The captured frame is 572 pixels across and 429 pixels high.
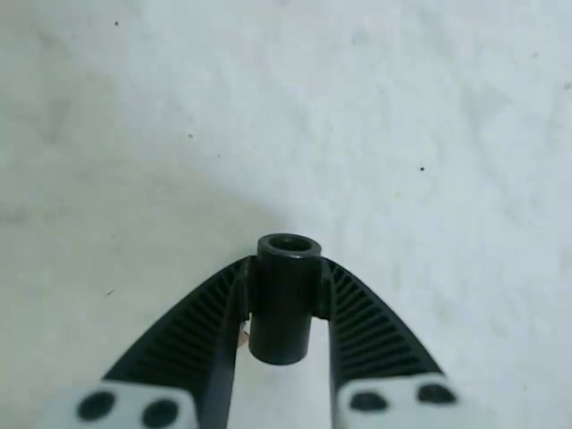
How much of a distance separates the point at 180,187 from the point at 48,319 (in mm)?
69

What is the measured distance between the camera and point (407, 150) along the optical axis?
132 mm

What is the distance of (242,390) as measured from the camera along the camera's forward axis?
5.99 inches

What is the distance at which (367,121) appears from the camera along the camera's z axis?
0.130 meters

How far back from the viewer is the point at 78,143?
0.431 feet

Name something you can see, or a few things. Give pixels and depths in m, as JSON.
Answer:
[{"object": "sleeve", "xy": [282, 314], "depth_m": 0.118}]

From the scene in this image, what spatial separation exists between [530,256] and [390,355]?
83 millimetres

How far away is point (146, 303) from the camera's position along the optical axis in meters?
0.143

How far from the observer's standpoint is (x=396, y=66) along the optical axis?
0.126 m

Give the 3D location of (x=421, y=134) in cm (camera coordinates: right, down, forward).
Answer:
(4.1, -2.6, 13.1)

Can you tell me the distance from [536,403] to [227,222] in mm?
136

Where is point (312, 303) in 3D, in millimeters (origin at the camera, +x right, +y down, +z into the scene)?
(5, 27, 120)

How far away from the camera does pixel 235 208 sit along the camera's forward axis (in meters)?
0.136

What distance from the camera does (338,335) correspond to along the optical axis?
0.304ft

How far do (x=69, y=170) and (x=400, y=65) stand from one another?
0.368ft
